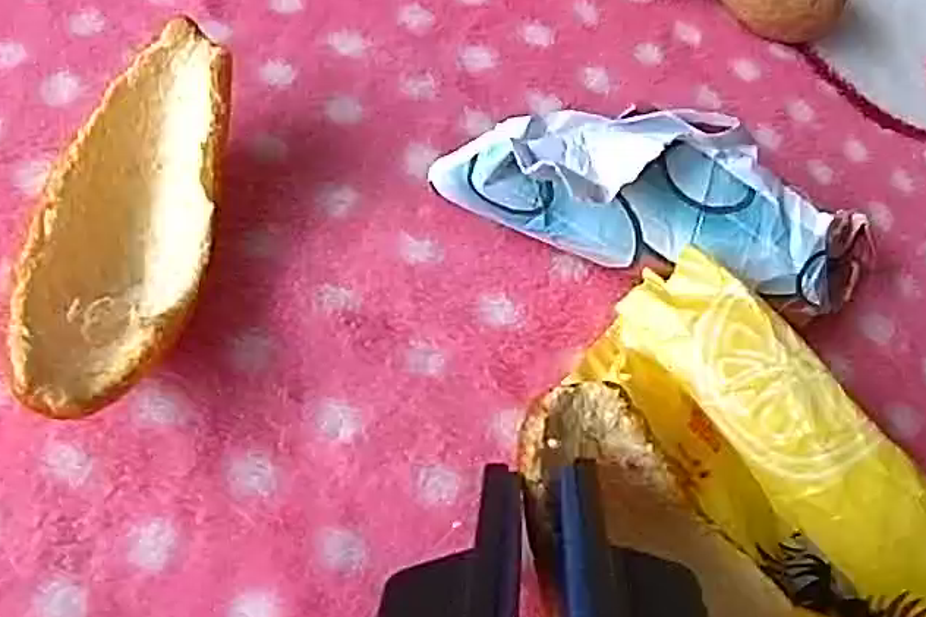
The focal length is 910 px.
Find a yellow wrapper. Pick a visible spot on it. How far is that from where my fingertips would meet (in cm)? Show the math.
Where the fingertips would meet: pixel (541, 501), depth ~ 13.1 cm
Yellow wrapper: pixel (765, 437), depth ~ 13.6 cm
Ahead = object depth - fingertip depth = 13.6 - 13.1 = 0.5 cm
Right of the fingertips ~ 3.5 cm
Down from the fingertips ~ -0.8 cm
Total distance = sqrt(ahead**2 + right**2 + down**2) = sqrt(0.5**2 + 3.5**2 + (-0.8)**2) = 3.6 cm
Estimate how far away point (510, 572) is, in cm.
9.8
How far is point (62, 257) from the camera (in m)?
0.123
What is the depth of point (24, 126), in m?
0.145
